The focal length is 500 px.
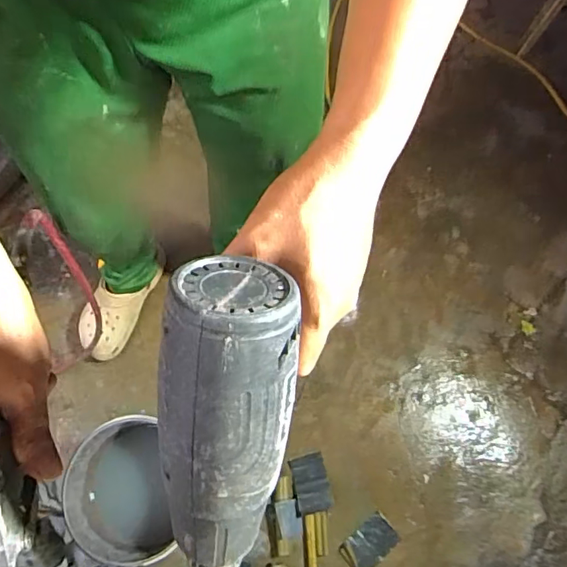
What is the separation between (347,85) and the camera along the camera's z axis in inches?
11.22

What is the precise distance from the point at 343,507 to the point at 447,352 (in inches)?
15.77

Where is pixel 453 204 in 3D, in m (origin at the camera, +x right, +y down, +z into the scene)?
(0.438, -0.204, 1.285)

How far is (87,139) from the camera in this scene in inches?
22.63

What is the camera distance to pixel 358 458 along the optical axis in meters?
1.019

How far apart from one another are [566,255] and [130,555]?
1118mm

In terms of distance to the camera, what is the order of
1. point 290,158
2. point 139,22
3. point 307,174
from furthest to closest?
point 290,158
point 139,22
point 307,174

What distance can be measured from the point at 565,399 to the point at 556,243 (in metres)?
0.372

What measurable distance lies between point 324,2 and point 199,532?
47.9cm

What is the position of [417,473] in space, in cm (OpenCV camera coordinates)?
(28.0, 39.8, 104.6)

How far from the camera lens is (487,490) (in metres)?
1.029

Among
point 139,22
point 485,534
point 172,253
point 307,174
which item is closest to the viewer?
point 307,174

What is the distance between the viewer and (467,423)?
1.065 meters

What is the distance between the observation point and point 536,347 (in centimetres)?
111.3

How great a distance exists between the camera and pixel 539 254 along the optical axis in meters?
1.210

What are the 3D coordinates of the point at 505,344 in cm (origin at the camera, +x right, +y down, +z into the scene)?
(49.9, 13.7, 112.0)

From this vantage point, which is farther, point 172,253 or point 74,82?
point 172,253

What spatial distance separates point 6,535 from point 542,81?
5.152ft

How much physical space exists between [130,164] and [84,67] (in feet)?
0.521

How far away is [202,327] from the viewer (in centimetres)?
21.4

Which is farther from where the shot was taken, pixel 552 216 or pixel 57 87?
pixel 552 216

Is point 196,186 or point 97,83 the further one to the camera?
point 196,186

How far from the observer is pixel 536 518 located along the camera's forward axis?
101.1cm
